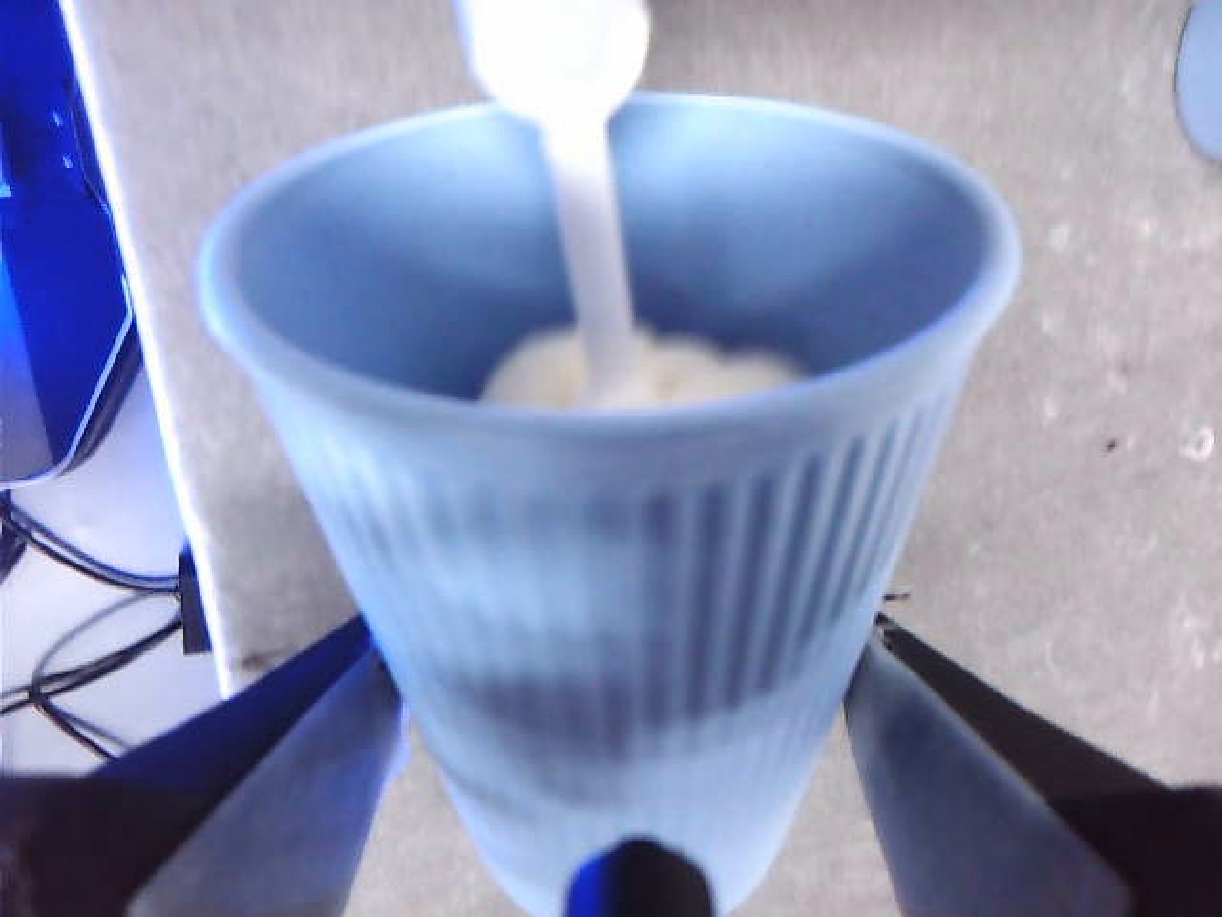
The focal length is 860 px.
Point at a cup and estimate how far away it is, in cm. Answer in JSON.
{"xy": [611, 518], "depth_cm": 6.5}
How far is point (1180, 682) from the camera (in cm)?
32.5
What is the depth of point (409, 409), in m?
0.062
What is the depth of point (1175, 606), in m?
0.306
